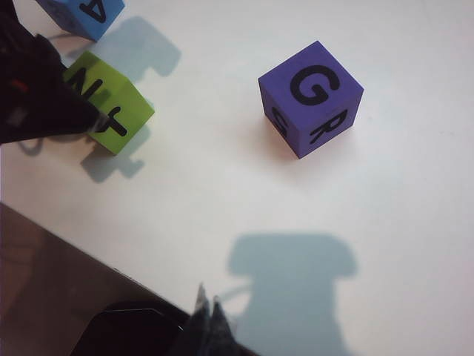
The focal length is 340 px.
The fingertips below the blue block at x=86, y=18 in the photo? yes
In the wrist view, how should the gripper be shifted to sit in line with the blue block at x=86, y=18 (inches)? 5.5 inches left, then 1.7 inches up
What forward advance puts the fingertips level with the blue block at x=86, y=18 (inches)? 10.9 inches
